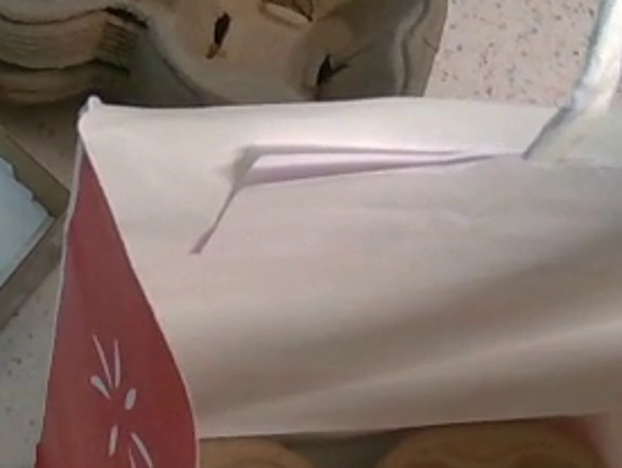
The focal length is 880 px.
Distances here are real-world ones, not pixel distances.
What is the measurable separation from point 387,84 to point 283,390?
0.14 m

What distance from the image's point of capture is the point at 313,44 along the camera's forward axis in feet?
1.19

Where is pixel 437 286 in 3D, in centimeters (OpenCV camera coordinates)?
(2.1, 0.9, 15.8)

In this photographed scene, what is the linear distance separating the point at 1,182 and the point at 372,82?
143mm

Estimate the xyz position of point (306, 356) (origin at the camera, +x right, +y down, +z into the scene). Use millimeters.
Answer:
(-1, 28, 199)

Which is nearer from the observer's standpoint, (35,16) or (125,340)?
(125,340)

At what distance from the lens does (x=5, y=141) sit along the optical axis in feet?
1.01

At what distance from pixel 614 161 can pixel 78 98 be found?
29.6 cm

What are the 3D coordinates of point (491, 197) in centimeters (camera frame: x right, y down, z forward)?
(2.4, -0.5, 12.3)

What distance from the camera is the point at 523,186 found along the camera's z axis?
121 mm

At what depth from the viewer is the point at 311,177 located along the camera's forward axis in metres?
0.11

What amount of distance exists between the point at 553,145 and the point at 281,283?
0.05 metres

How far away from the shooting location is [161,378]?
91mm

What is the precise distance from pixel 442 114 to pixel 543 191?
0.03m

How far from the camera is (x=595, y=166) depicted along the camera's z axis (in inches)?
4.62

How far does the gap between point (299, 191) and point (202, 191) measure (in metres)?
0.01

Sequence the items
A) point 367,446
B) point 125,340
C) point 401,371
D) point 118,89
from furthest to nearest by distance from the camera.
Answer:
point 118,89 → point 367,446 → point 401,371 → point 125,340

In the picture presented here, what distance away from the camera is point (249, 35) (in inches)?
13.97

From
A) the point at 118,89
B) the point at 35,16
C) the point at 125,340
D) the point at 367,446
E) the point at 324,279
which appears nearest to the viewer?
the point at 125,340

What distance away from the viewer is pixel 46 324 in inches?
13.44

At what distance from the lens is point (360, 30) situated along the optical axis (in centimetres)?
36.2

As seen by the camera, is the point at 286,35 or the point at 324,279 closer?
the point at 324,279
